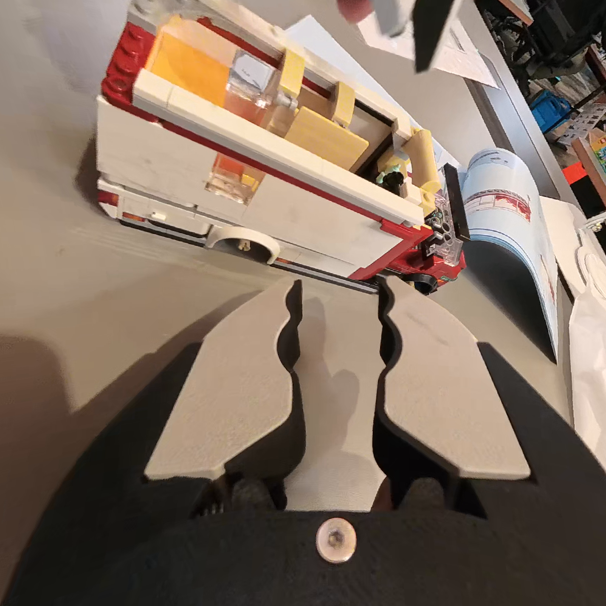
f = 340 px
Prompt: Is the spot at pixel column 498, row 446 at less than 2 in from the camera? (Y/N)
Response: N

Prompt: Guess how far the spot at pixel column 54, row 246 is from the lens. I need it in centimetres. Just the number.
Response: 13.8

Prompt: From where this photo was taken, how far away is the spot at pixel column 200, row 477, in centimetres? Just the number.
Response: 6.5

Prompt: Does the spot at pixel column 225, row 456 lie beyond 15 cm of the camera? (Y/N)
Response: N

